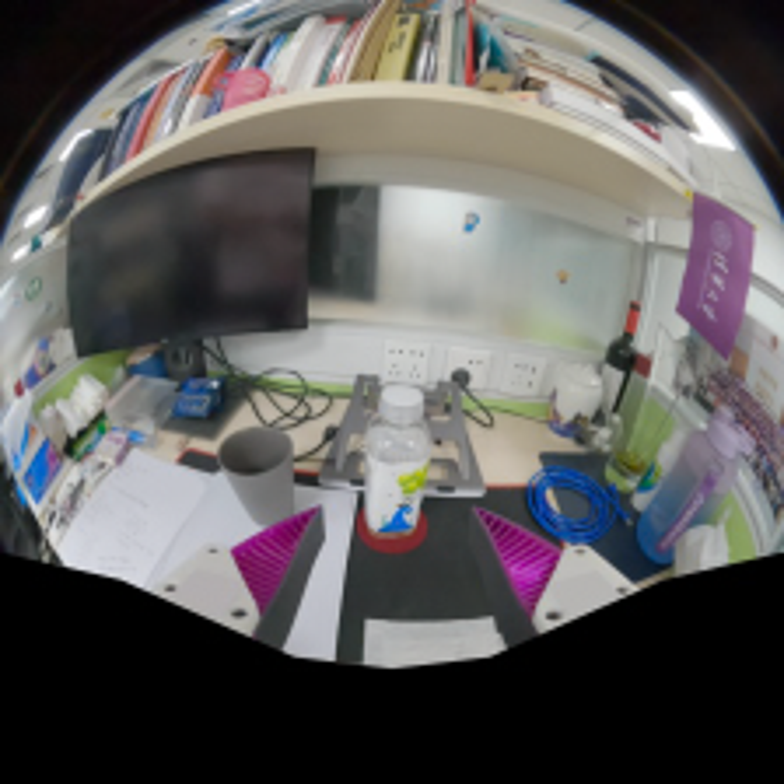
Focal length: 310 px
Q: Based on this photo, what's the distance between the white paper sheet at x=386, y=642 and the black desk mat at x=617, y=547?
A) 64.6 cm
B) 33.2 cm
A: B
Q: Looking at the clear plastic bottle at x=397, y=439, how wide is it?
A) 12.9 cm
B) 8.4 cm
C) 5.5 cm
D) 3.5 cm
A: C
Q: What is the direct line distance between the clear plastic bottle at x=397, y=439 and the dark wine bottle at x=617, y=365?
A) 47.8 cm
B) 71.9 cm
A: A
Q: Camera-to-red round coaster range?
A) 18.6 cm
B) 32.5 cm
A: B
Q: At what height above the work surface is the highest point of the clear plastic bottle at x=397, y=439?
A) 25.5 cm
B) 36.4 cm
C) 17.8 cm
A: C
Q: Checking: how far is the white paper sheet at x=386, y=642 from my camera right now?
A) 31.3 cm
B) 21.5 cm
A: B
